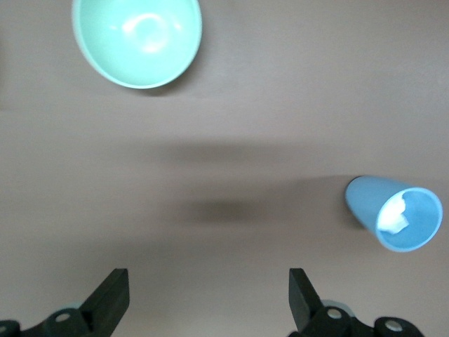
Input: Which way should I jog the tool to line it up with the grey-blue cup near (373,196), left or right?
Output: right
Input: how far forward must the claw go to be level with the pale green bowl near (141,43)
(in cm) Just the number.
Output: 19.4
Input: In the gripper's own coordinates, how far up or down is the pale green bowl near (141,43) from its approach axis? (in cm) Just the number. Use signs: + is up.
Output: 20.6
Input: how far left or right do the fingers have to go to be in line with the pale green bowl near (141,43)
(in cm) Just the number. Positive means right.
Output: -9.7
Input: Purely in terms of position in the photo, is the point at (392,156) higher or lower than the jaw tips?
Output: higher
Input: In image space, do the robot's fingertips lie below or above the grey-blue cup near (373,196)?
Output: below
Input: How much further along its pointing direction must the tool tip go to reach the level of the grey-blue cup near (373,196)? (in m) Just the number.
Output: 0.172
